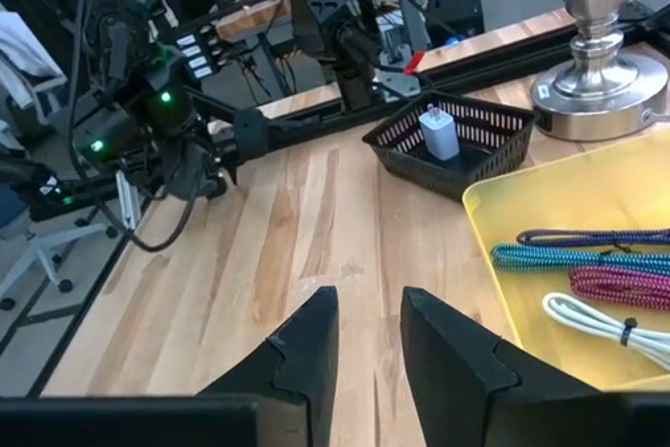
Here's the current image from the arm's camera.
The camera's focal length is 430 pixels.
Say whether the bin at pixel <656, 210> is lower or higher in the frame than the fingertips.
Higher.

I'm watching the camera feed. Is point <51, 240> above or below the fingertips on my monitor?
Above.

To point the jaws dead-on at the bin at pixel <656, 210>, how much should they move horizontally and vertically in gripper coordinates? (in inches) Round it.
Right by 10 inches; down by 2 inches.

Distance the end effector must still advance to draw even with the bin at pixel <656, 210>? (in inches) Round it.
10 inches.

